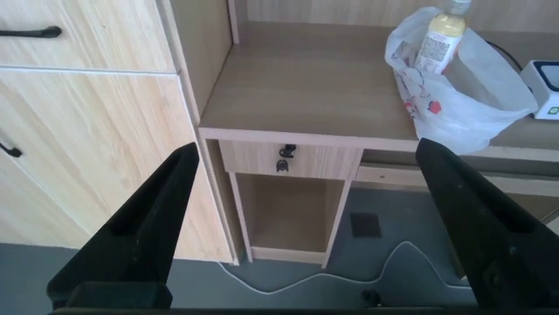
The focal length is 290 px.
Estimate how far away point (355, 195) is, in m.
1.158
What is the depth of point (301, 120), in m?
0.522
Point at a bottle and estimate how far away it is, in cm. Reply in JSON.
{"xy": [447, 25], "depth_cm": 49.8}
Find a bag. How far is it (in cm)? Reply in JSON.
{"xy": [465, 103], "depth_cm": 41.1}
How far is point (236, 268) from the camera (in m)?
0.984
